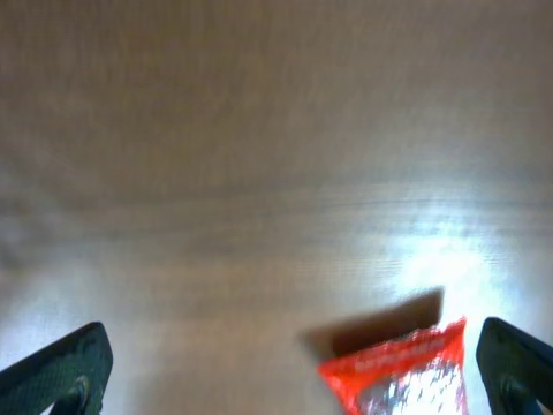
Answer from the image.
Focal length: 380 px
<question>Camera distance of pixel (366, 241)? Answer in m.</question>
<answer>Looks like 0.244 m.</answer>
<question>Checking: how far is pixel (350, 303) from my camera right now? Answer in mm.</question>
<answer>It's roughly 264 mm from the lens.</answer>
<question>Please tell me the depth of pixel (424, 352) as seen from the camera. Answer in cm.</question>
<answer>It's 25.9 cm away.</answer>
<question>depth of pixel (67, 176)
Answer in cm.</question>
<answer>Pixel (67, 176) sits about 21.4 cm away.</answer>
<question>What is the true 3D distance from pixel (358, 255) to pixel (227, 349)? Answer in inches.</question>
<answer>It's about 4.7 in.</answer>
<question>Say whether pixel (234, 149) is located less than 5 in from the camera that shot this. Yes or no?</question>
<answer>No.</answer>
